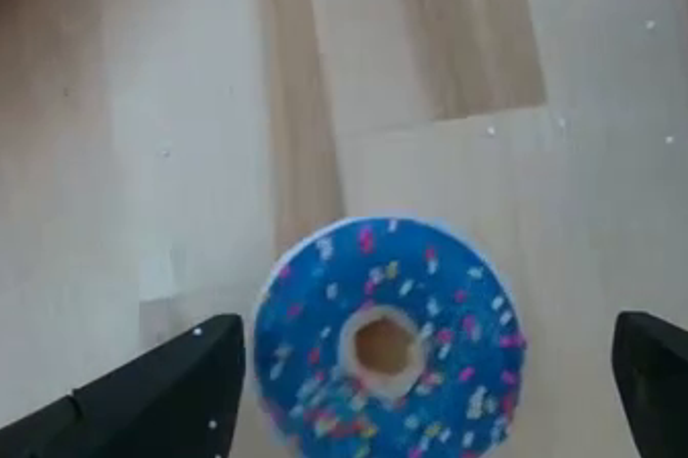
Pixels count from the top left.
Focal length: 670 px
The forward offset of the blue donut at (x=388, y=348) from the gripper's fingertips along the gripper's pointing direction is 0.6 centimeters.
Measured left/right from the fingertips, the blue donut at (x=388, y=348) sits 0.8 centimeters to the left.
